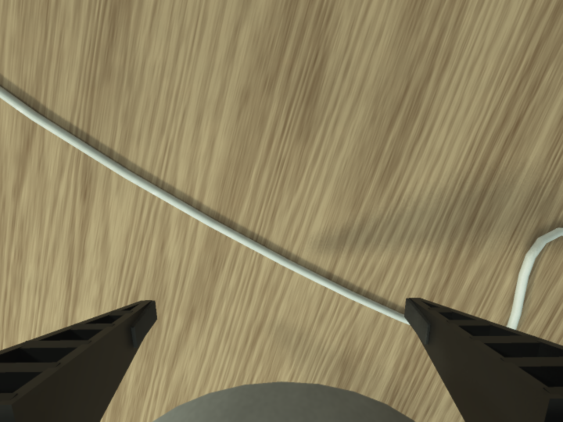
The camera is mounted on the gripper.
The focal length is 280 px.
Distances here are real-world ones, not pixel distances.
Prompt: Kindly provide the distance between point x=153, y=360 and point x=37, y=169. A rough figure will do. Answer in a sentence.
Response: Point x=153, y=360 and point x=37, y=169 sit about 5 inches from each other.

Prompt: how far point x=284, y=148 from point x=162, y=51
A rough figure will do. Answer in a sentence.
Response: The distance from point x=284, y=148 to point x=162, y=51 is 3 inches.

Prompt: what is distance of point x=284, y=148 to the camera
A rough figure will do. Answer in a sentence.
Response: Point x=284, y=148 sits 6 inches from the camera.

